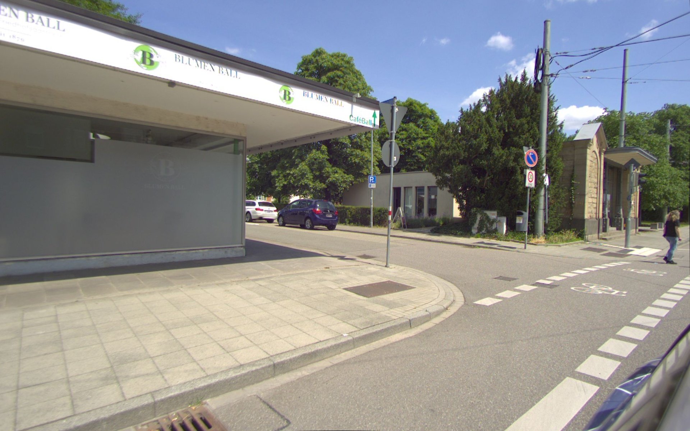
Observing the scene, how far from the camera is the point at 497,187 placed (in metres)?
16.6

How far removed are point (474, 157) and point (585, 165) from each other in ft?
16.6

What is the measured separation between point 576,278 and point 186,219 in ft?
26.6

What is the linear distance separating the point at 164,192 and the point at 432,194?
80.7 feet

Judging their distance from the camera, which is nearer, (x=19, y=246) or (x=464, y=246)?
(x=19, y=246)

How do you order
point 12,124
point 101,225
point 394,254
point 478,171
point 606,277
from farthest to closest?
1. point 478,171
2. point 394,254
3. point 606,277
4. point 101,225
5. point 12,124

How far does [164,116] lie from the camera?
7229mm

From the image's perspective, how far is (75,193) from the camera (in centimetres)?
632

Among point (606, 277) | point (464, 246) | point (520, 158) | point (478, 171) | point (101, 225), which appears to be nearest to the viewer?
point (101, 225)

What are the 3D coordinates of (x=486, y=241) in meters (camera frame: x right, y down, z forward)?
(5.58, 1.13, 13.66)

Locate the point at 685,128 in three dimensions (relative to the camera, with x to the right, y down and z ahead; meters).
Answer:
(38.98, -9.03, 40.25)

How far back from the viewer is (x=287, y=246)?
10555 millimetres

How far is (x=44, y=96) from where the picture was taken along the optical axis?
5979 mm

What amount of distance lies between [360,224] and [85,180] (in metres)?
15.6

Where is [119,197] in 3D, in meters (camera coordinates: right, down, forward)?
(-4.18, -0.26, 6.76)

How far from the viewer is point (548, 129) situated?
15.0 metres

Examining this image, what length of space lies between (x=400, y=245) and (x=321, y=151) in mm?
15632

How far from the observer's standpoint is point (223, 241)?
8.09 m

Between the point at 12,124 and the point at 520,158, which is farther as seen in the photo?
the point at 520,158

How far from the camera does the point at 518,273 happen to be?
760cm

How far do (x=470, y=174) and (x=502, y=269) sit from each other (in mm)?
8360

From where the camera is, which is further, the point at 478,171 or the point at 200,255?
the point at 478,171

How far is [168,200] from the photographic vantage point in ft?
24.1
